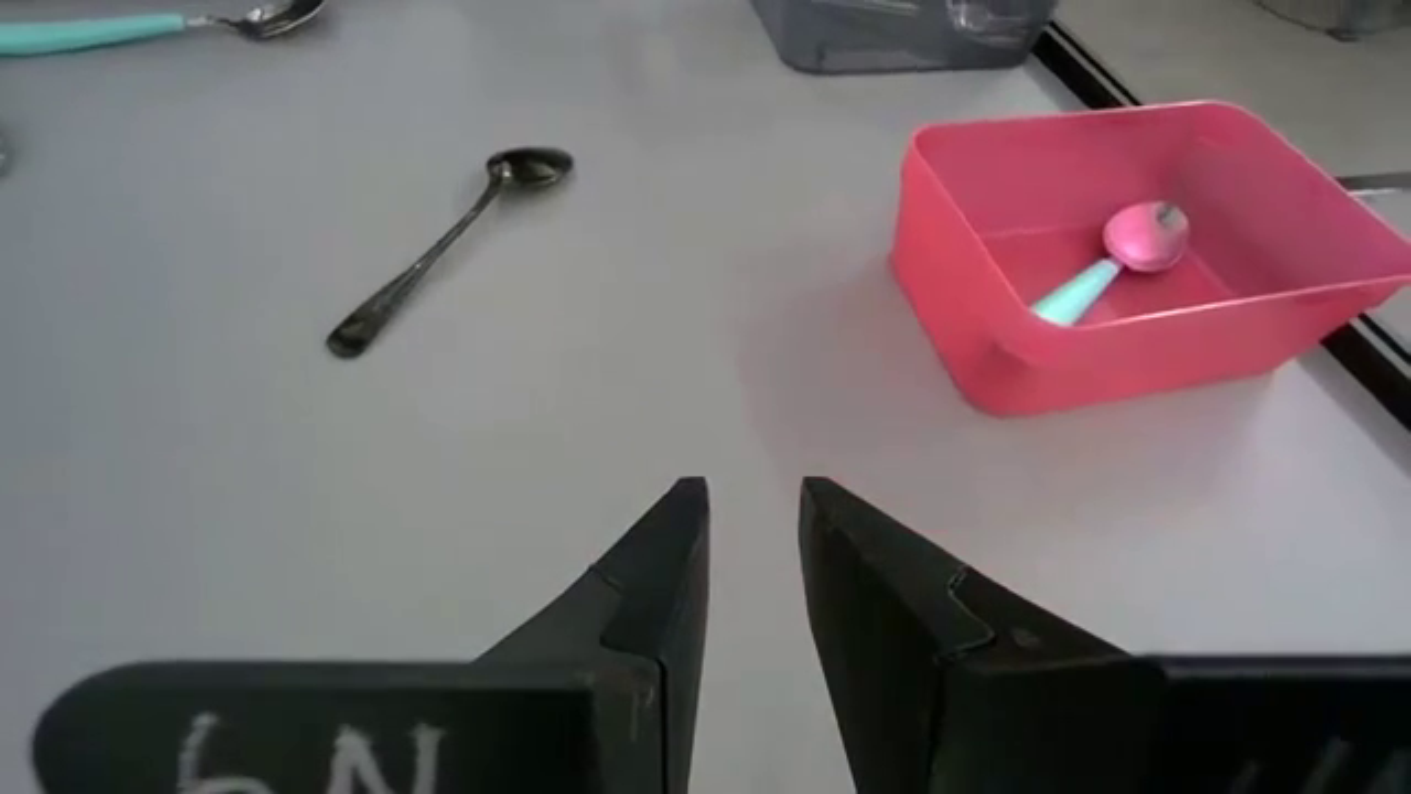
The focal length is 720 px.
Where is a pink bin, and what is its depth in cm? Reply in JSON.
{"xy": [1017, 186], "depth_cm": 35.3}
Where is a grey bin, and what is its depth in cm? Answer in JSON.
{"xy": [841, 36], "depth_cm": 44.5}
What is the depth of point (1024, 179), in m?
0.351
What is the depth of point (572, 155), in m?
0.390
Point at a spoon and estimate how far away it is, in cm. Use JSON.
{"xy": [525, 168], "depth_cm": 37.6}
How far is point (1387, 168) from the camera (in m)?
1.967
